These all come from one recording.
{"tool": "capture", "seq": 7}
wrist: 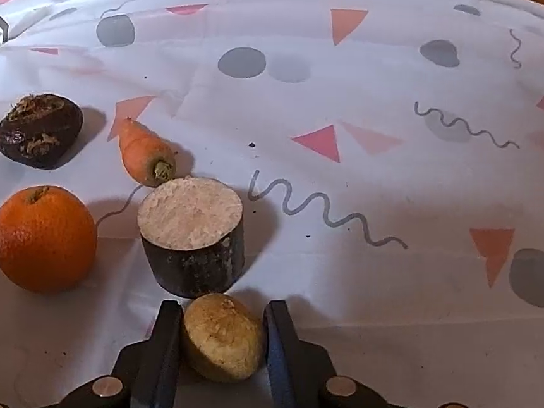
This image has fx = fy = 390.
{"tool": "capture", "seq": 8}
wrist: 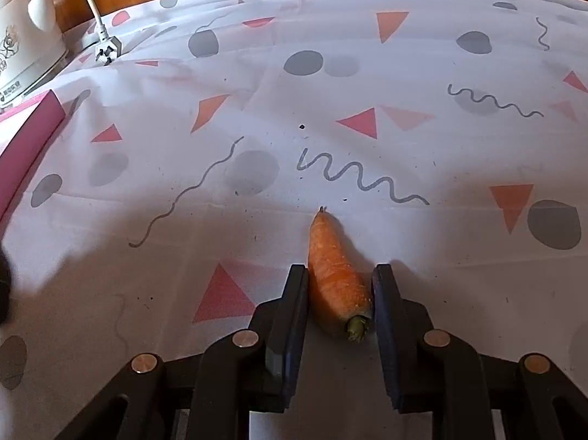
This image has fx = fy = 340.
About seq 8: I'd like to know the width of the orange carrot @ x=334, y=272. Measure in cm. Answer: 1.8 centimeters wide.
